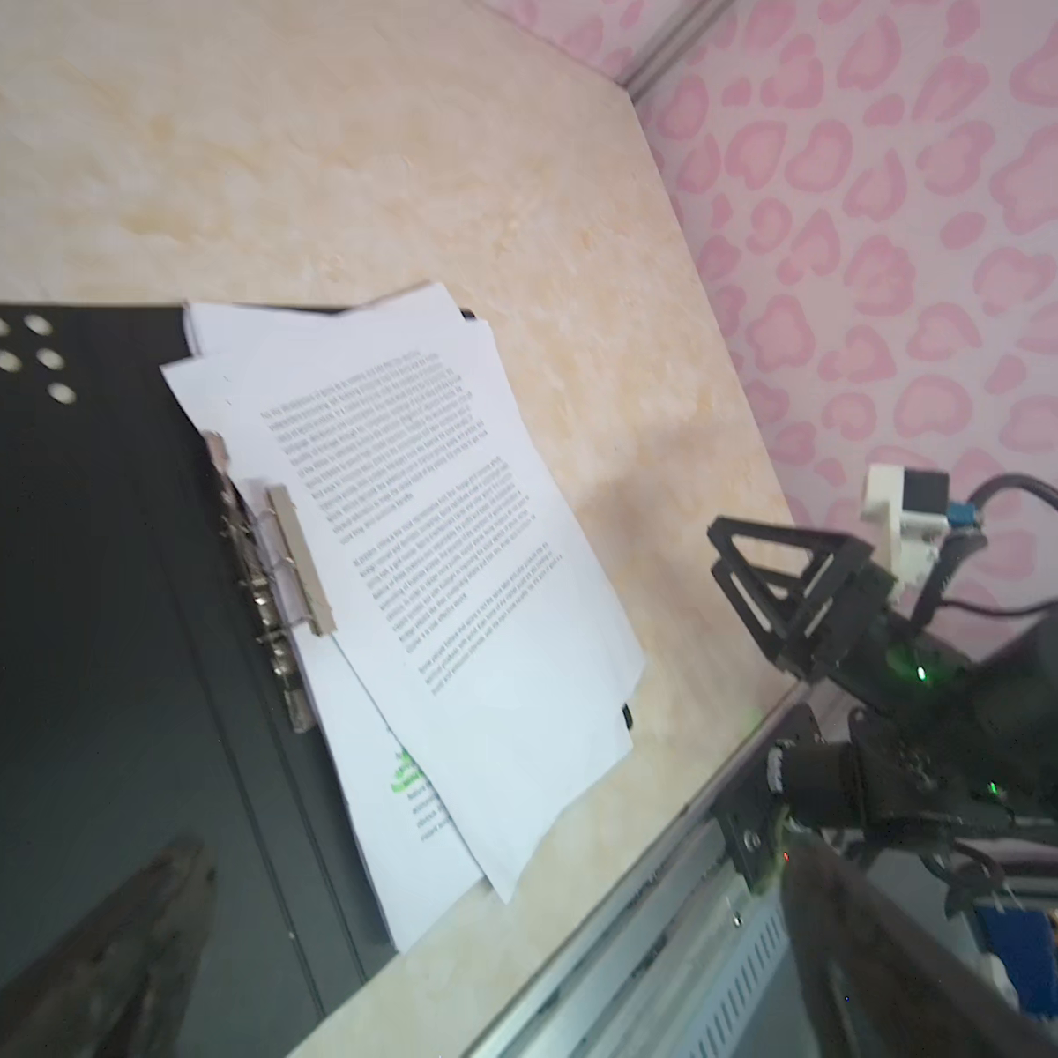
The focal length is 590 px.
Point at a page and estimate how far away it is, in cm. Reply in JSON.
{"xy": [488, 641], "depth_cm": 35.3}
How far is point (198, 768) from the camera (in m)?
0.241
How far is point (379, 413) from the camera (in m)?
0.349
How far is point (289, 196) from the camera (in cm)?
36.0
